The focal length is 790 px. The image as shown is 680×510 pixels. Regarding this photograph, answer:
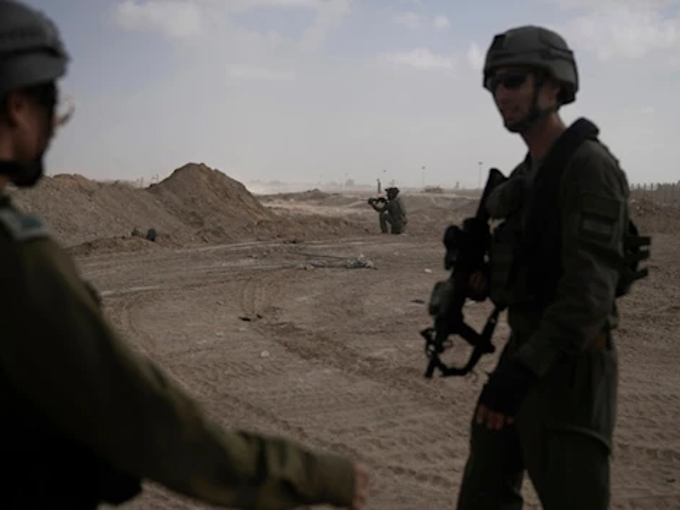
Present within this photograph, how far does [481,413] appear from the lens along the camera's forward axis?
8.64 feet

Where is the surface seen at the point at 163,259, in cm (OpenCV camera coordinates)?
(-364, 9, 1640)

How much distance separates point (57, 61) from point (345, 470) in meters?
0.91

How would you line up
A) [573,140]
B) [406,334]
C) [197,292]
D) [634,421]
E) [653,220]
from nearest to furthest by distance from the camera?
[573,140] → [634,421] → [406,334] → [197,292] → [653,220]

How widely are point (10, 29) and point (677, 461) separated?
4892mm

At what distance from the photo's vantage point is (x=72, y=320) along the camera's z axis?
4.01 feet

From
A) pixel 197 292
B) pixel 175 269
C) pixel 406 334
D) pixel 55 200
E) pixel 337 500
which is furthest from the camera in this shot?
pixel 55 200

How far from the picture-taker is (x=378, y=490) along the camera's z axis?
15.0 ft

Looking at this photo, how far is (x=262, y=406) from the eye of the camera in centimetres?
620

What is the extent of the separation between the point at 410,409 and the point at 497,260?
3.49m

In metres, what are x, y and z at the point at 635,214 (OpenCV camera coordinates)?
(10.86, -1.48, 28.42)

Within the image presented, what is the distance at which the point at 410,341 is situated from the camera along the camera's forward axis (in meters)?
8.49

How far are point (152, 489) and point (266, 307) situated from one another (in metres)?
6.20

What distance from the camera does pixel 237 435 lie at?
1394mm

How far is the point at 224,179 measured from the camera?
1219 inches

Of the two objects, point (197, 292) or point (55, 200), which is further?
point (55, 200)

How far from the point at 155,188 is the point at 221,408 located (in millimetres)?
23344

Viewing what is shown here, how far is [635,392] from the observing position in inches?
259

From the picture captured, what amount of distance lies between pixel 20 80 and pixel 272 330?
25.9 feet

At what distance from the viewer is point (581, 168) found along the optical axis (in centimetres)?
251

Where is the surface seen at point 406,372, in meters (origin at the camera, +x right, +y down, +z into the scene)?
(0.61, 1.07, 7.19)

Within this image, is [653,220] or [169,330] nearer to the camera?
[169,330]

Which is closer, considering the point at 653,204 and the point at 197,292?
the point at 197,292
